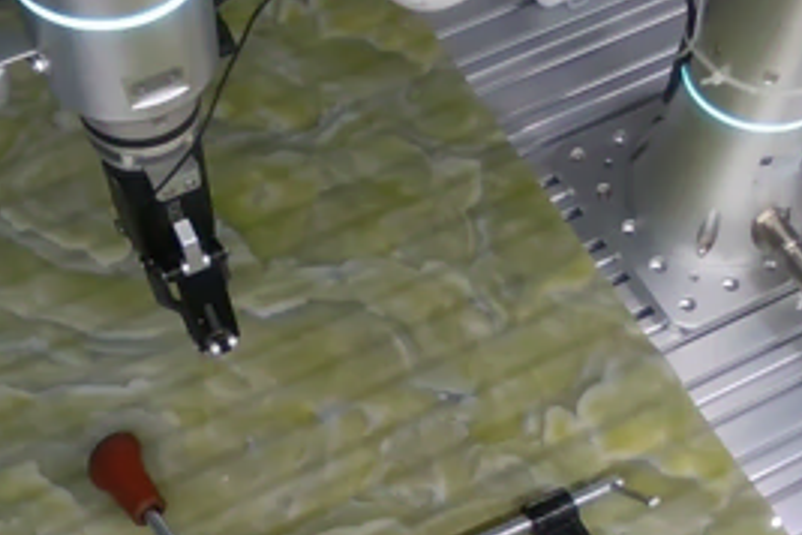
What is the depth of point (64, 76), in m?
0.715
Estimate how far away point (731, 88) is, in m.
1.053
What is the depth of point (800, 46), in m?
0.999
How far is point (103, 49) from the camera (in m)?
0.689
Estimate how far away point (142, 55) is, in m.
0.697
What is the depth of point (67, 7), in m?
0.665
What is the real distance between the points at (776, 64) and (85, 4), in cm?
55.5
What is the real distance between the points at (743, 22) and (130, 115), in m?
0.490
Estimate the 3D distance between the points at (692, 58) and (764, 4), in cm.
10.4
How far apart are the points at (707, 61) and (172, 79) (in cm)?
49.3
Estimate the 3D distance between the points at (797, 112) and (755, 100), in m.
0.038
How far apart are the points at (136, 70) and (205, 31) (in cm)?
4.6
